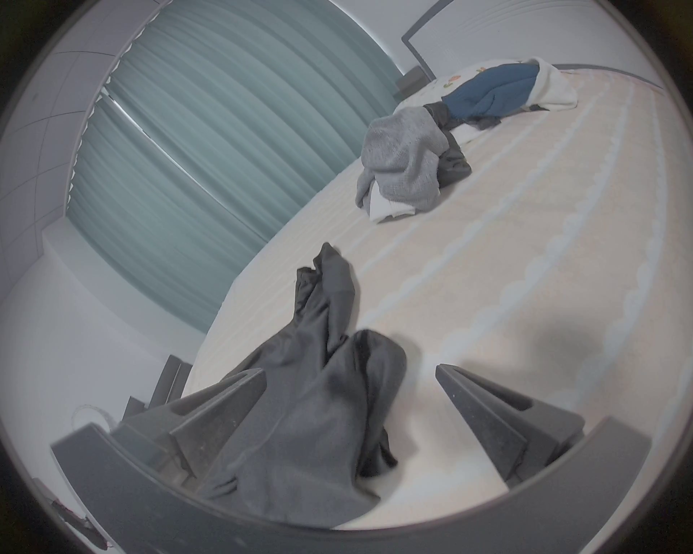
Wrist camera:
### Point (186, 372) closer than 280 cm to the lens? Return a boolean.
True

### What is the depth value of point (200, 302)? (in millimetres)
Around 1744 mm

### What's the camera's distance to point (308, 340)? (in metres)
Around 0.204 m

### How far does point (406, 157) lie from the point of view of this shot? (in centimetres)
Around 20.8 cm

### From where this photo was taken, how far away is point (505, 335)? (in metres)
Around 0.097 m

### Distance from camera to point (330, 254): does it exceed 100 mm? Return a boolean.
True

